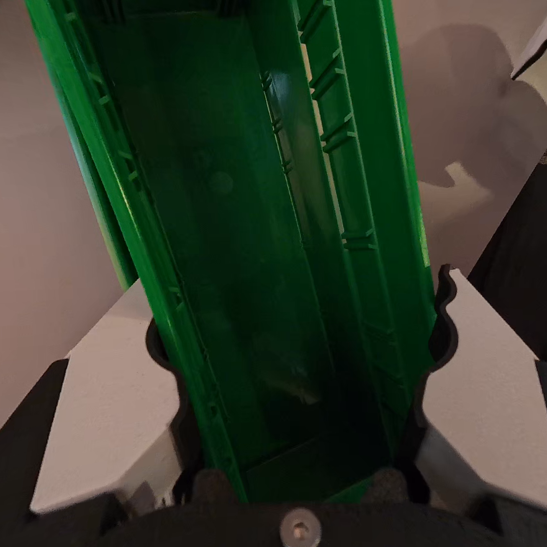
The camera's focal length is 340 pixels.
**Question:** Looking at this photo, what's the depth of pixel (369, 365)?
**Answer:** 17.8 cm.

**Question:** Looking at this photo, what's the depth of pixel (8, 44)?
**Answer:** 26.2 cm.

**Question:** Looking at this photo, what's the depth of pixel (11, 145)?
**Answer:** 26.3 cm.

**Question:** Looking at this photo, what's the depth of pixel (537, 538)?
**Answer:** 4.5 cm.

